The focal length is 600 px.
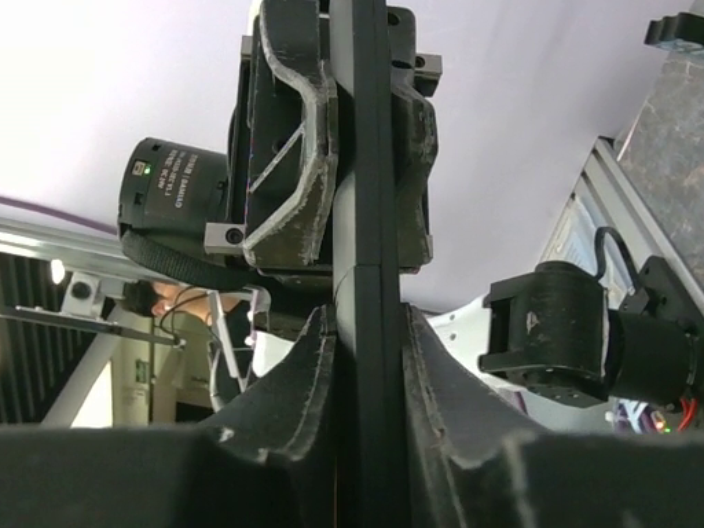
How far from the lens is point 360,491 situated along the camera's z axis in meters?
0.100

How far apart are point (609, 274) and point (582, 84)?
0.682 ft

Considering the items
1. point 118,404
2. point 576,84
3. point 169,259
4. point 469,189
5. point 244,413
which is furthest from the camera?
point 118,404

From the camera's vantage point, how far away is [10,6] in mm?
613

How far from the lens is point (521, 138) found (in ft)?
2.142

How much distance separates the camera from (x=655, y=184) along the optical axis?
1.694 ft

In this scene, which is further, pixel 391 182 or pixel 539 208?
pixel 539 208

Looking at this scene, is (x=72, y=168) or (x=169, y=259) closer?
(x=169, y=259)

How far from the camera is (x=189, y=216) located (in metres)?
0.280

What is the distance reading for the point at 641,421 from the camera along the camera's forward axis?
0.471 meters

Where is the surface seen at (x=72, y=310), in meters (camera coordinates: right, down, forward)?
(-0.360, 0.059, 0.782)

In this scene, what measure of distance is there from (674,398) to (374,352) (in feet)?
1.224

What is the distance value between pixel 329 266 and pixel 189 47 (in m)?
0.511

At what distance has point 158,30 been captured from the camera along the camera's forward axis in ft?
2.018

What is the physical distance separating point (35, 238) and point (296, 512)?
81.3 cm

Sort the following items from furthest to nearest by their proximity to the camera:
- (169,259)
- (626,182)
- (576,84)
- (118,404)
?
(118,404) > (576,84) > (626,182) > (169,259)

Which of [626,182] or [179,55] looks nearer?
[626,182]

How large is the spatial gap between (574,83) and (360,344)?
58.9 cm

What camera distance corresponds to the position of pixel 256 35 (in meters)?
0.220

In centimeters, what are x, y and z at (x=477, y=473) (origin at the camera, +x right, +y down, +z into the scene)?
(0.9, 1.5, 4.3)

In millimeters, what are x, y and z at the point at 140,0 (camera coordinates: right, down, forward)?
(-212, -265, 598)

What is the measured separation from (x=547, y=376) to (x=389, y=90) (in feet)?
0.958

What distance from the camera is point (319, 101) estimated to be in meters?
0.139
